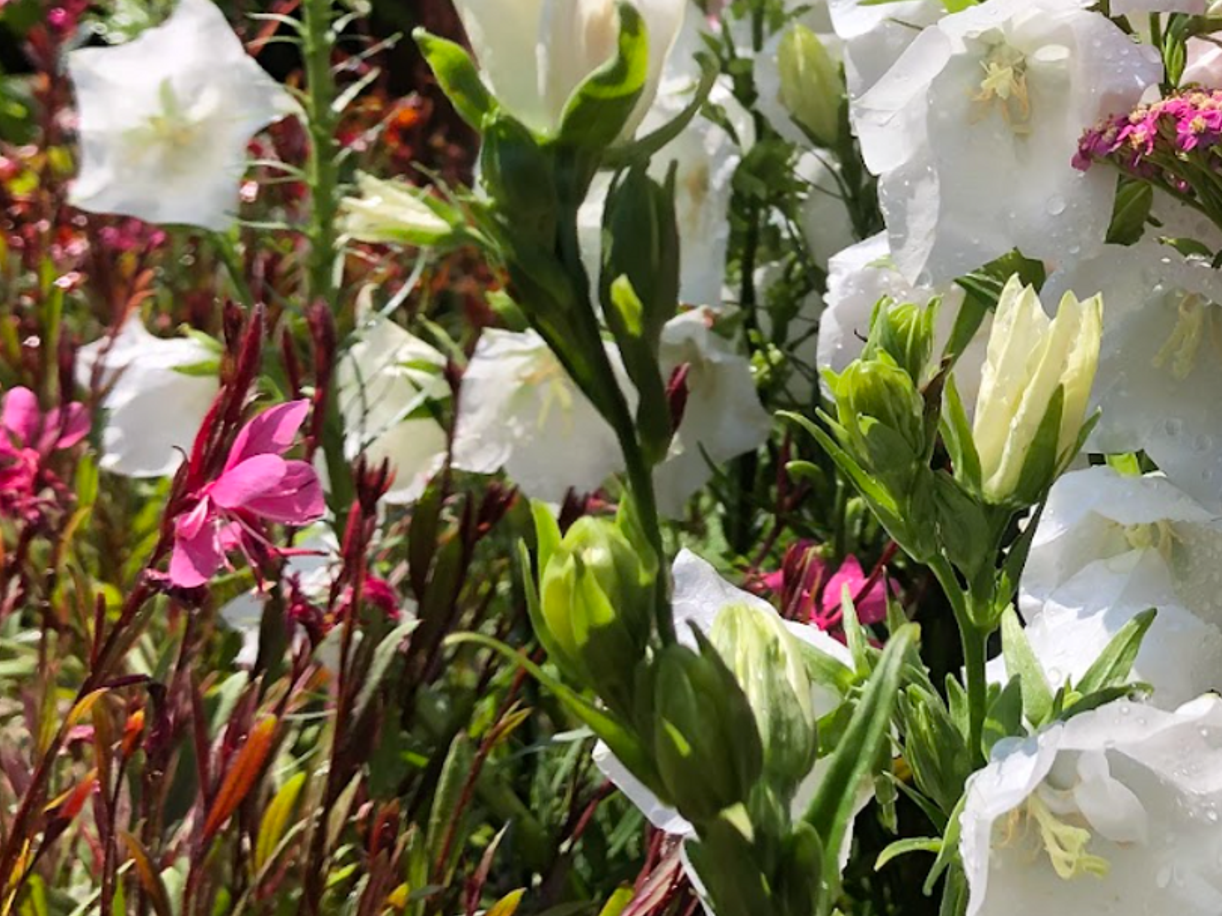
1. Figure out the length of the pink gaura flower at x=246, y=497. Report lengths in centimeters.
4 cm.
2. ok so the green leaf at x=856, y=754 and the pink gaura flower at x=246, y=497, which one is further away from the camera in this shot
The pink gaura flower.
